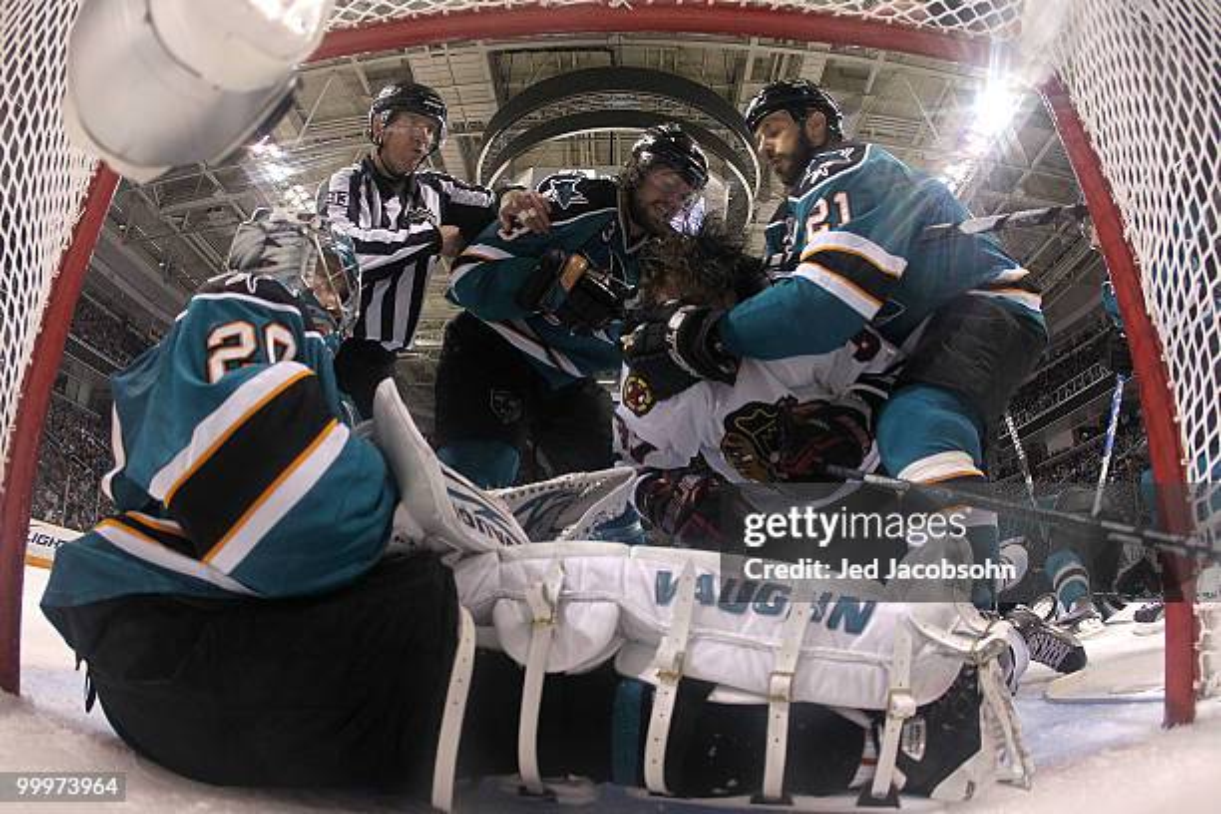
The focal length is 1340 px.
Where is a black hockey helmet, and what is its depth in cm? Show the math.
Position in the image: (795, 104)
Opposite edges: (751, 100), (842, 112)
Span in pixels = sqrt((842 - 751)^2 + (112 - 100)^2) = 92 px
Actual span ≈ 25.6 cm
Distance = focal length * actual span / span in pixels = 1340 * 25.6 / 92 = 372.9 cm
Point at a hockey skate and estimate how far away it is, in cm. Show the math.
Position in the image: (944, 745)
Opposite edges: (924, 795), (974, 669)
Span in pixels = sqrt((974 - 924)^2 + (795 - 669)^2) = 136 px
Actual span ≈ 22.3 cm
Distance = focal length * actual span / span in pixels = 1340 * 22.3 / 136 = 219.7 cm
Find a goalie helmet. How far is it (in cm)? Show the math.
Position in the image: (302, 264)
Opposite edges: (244, 222), (358, 308)
Span in pixels = sqrt((358 - 244)^2 + (308 - 222)^2) = 143 px
Actual span ≈ 25.8 cm
Distance = focal length * actual span / span in pixels = 1340 * 25.8 / 143 = 241.8 cm
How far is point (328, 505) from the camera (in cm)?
208.7
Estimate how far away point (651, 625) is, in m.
2.227
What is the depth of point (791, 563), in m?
2.159
